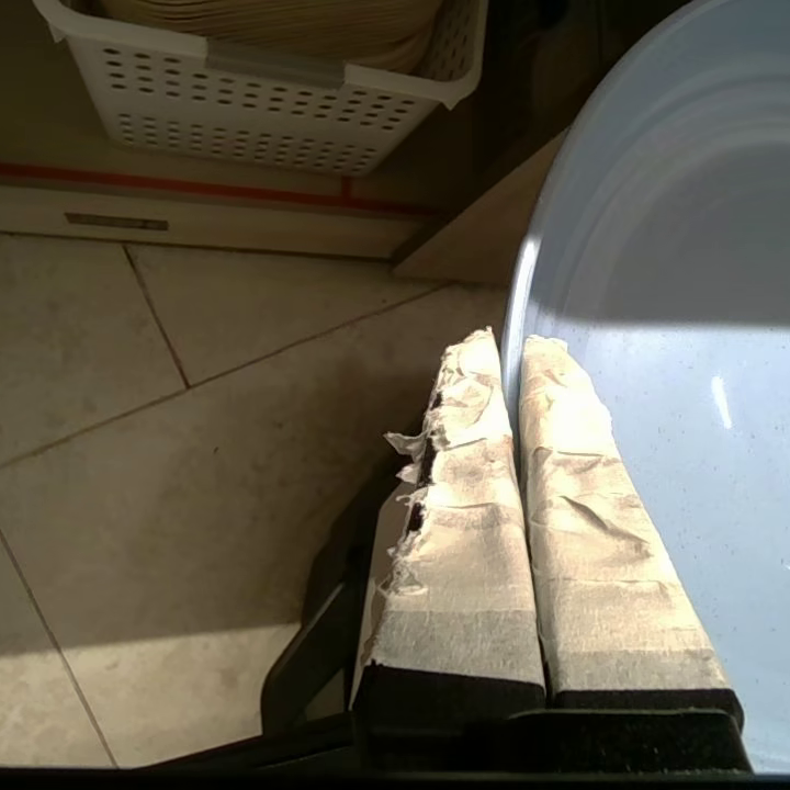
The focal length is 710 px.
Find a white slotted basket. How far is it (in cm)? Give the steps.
Location: (196, 97)
Edges: (87, 87), (474, 87)
Apparent size = 474 - 87 = 387 px
Actual size ≈ 25.0 cm
Distance = focal length × actual size / apparent size = 710 × 25.0 / 387 = 45.9 cm
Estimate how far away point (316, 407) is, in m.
0.678
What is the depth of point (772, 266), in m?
0.167
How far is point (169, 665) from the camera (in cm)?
62.1
